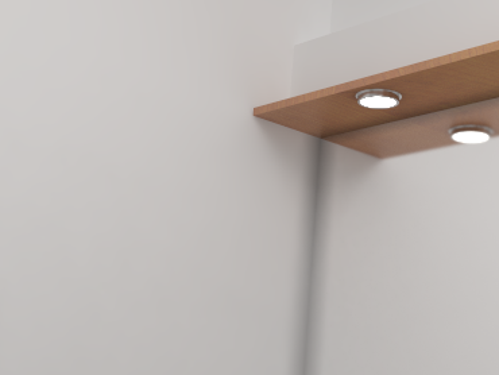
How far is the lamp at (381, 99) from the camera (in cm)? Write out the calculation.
Edges: (356, 98), (401, 98)
True span: about 11.2 cm
Span in pixels = 401 - 356 = 45 px
Focal length: about 1200 px
Distance from the camera = focal length * true span / span in pixels = 1200 * 11.2 / 45 = 298.7 cm
